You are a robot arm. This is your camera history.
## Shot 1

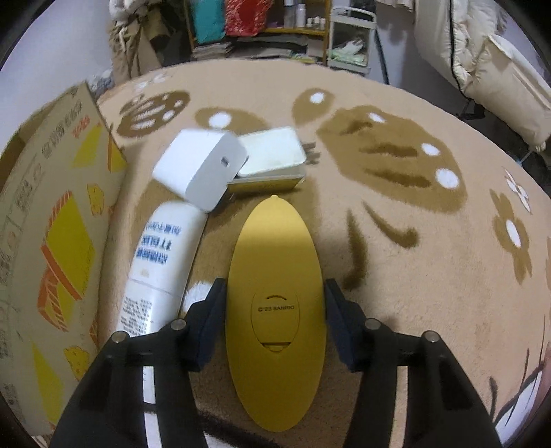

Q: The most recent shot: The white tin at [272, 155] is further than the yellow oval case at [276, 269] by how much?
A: About 3.2 cm
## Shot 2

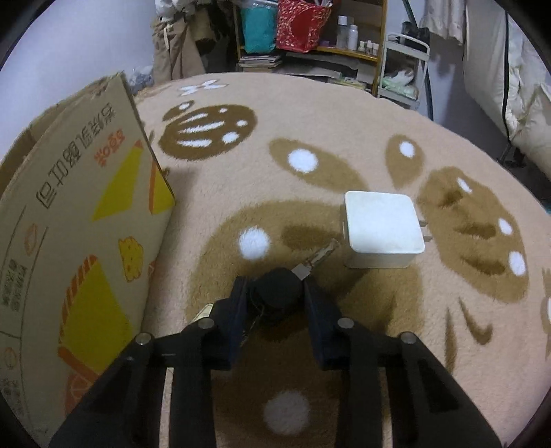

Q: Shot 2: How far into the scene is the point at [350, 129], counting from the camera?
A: About 20.1 cm
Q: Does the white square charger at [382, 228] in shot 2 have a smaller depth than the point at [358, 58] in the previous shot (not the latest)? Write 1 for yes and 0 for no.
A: 1
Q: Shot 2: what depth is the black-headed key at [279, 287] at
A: About 10.5 cm
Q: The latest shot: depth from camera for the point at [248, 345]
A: About 9.9 cm
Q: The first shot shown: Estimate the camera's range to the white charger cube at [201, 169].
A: About 11.8 cm
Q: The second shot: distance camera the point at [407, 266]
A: About 11.7 cm
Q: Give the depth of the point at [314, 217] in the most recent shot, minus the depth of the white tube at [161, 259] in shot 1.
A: 3.1 cm
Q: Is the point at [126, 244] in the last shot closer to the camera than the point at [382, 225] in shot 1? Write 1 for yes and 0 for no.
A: 1
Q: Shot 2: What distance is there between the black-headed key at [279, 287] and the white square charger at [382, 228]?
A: About 6.8 cm
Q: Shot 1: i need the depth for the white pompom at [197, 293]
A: About 12.0 cm
